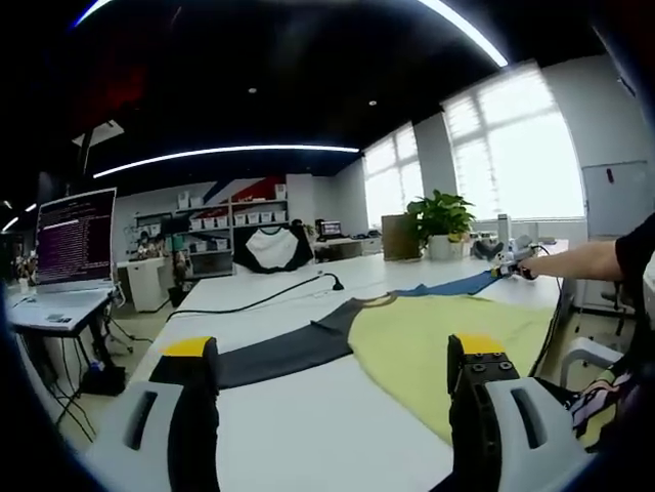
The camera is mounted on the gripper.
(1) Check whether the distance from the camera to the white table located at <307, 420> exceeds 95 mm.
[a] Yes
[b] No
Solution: a
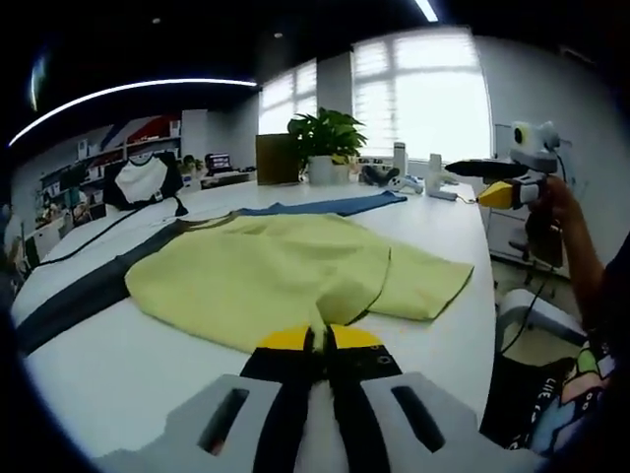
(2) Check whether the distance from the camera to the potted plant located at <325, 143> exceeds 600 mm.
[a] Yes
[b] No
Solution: a
